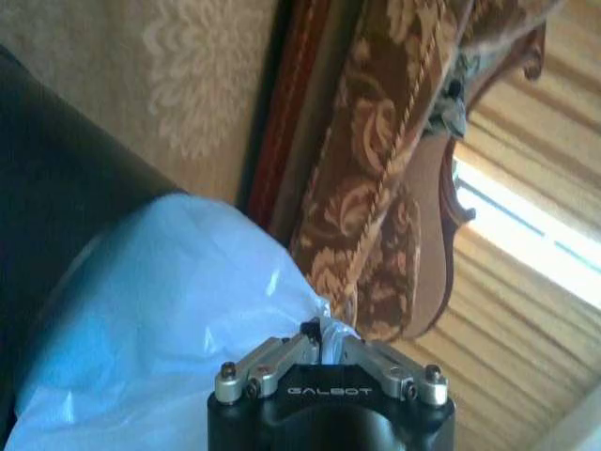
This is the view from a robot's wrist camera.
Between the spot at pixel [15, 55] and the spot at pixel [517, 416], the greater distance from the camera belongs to the spot at pixel [517, 416].
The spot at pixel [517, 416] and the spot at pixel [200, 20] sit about 318.2 cm from each other.
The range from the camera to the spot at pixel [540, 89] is 185.0 cm.
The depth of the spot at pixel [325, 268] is 88.1 cm.
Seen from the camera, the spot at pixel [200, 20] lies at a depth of 60.0 cm.
